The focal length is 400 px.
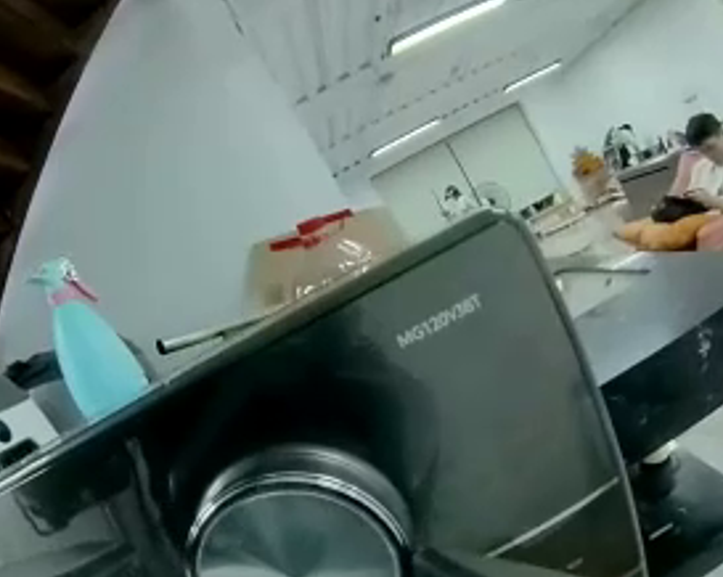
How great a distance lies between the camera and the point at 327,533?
83mm

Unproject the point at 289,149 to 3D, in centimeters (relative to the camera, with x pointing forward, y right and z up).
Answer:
(190.0, -33.1, 68.2)

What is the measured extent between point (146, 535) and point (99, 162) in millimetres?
1858

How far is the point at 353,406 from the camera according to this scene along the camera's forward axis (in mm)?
110

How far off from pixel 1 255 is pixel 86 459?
2040 millimetres

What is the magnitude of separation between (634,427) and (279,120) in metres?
1.999

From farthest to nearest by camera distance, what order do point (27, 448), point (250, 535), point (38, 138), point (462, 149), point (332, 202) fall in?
1. point (462, 149)
2. point (332, 202)
3. point (38, 138)
4. point (27, 448)
5. point (250, 535)

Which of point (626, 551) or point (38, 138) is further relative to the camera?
point (38, 138)

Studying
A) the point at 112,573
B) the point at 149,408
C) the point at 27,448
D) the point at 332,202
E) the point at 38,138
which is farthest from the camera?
the point at 332,202

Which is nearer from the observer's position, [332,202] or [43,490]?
[43,490]

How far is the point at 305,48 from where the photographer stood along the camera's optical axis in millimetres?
3210

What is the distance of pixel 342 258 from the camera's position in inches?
36.28

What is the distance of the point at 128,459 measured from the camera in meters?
0.101

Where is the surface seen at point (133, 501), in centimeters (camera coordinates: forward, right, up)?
(9.3, -6.5, -6.2)

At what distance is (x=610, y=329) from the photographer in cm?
71.1

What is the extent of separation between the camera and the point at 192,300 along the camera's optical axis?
1575mm

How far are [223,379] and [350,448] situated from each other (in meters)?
0.043

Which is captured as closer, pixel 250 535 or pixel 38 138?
pixel 250 535

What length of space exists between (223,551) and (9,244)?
6.716 ft

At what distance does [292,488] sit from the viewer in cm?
8.3

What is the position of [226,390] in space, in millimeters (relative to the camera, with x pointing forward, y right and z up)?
(108, -39, -29)

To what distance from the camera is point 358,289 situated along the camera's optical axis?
0.377ft

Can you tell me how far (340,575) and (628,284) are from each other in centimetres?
101.8
